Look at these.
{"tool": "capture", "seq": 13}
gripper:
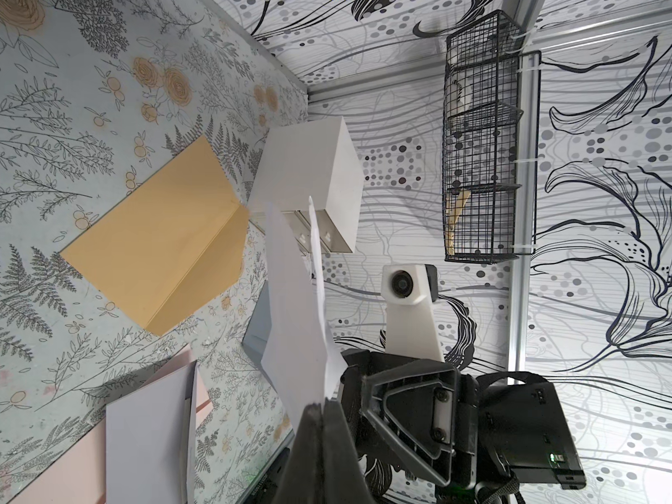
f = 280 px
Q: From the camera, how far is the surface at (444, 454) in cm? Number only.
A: 17.2
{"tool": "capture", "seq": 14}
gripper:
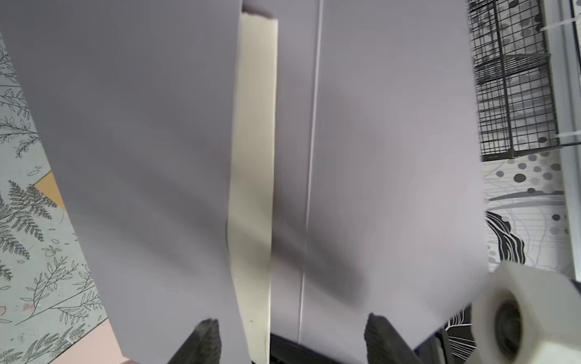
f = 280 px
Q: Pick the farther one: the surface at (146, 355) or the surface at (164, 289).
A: surface at (146, 355)
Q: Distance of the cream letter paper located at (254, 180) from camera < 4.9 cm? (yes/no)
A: No
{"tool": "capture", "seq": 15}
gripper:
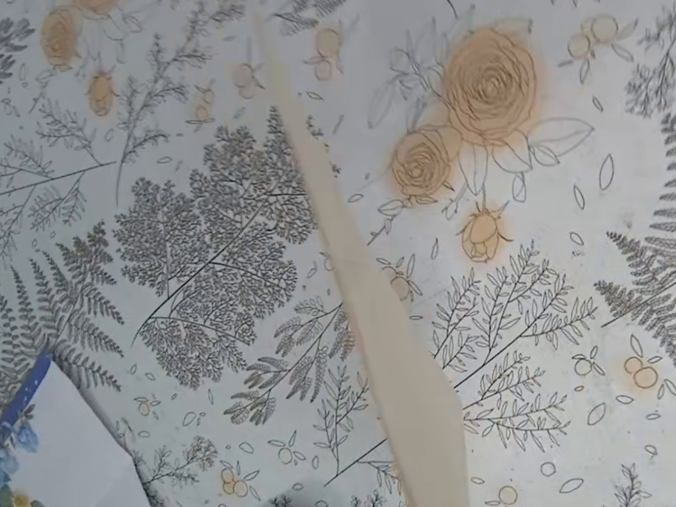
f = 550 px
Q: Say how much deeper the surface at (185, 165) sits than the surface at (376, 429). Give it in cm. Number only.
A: 4.3
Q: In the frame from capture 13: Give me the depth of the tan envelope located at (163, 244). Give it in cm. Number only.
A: 32.3
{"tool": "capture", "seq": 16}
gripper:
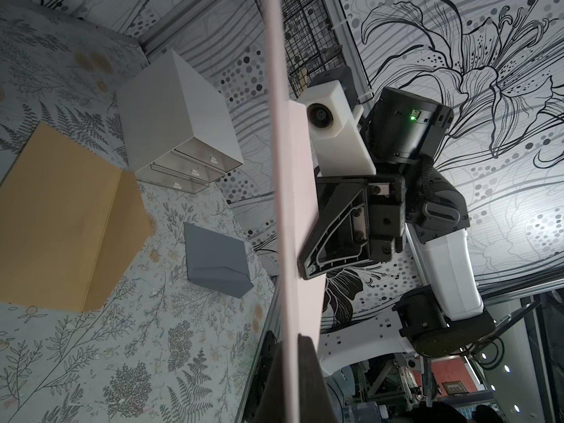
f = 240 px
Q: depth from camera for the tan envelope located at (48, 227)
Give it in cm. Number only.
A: 30.2
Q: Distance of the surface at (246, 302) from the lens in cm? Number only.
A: 60.8
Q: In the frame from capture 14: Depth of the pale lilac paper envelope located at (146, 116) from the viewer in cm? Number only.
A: 8.9
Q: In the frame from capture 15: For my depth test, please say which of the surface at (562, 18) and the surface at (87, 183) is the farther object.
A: surface at (87, 183)
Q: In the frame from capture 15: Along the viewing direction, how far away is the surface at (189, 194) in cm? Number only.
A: 30.6
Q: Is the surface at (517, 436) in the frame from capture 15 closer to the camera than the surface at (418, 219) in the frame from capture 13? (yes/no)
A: Yes
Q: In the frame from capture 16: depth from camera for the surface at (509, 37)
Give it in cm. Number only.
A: 50.5
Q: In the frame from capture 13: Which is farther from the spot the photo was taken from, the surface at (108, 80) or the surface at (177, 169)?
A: surface at (177, 169)
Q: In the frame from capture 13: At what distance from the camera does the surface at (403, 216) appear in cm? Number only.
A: 68.2
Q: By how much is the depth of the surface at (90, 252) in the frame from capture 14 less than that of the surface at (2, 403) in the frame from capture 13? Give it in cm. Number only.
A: 6.8
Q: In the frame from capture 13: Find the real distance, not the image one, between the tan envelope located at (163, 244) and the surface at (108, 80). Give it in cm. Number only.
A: 16.2
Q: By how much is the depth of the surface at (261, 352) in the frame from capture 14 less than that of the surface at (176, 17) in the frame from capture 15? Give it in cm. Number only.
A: 16.9
